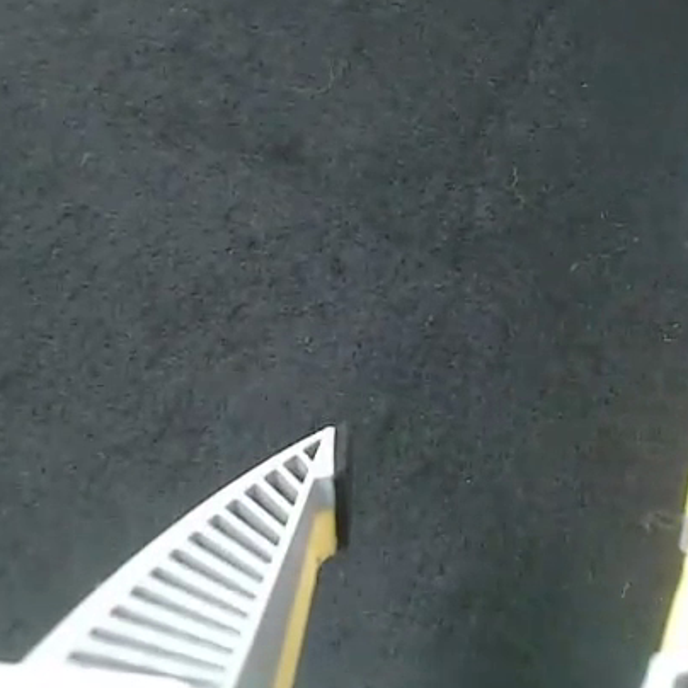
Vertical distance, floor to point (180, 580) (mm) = 101
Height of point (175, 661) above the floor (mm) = 109
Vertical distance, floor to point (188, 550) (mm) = 98
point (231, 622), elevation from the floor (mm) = 105
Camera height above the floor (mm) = 200
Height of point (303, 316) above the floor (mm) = 0
